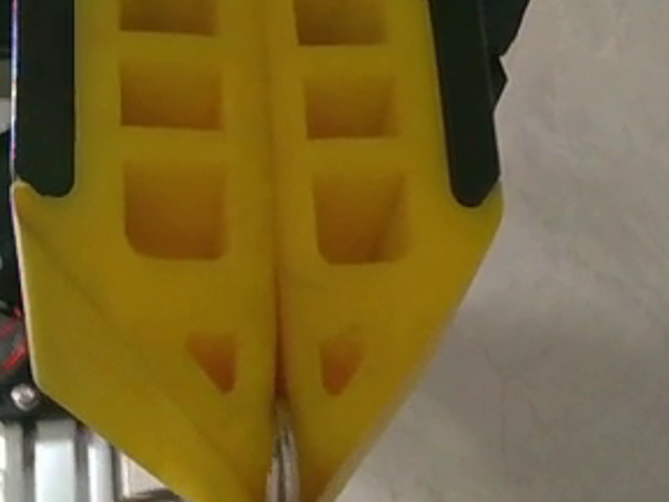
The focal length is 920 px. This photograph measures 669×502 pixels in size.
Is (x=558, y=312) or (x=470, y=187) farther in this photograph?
(x=558, y=312)

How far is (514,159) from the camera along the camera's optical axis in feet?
2.24

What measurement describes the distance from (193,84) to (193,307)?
0.03 meters

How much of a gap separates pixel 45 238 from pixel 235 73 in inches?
1.04

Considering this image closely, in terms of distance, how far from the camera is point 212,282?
8.8 cm

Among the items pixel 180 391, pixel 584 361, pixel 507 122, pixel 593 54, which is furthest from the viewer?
pixel 593 54

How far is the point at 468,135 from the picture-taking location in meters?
0.10

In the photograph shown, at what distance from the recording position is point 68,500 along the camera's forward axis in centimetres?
49.6

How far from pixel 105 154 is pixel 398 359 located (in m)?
0.04

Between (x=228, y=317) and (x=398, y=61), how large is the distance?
3.4 cm

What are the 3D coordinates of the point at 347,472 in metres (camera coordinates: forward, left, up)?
(0.092, -0.001, -0.022)

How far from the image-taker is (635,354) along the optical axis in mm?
599

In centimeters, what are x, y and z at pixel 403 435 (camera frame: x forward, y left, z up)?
(54.6, -4.0, -10.9)

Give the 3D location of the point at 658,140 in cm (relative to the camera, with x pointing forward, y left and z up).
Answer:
(71.0, -24.4, 8.4)

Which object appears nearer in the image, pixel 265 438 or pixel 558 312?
pixel 265 438

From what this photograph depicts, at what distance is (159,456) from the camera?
0.09m

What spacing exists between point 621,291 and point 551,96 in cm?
18.0

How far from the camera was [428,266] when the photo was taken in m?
0.09

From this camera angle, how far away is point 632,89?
740 mm

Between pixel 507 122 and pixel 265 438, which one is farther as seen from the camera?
pixel 507 122

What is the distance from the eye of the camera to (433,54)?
101 millimetres

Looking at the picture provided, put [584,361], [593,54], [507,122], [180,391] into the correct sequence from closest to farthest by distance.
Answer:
[180,391] → [584,361] → [507,122] → [593,54]
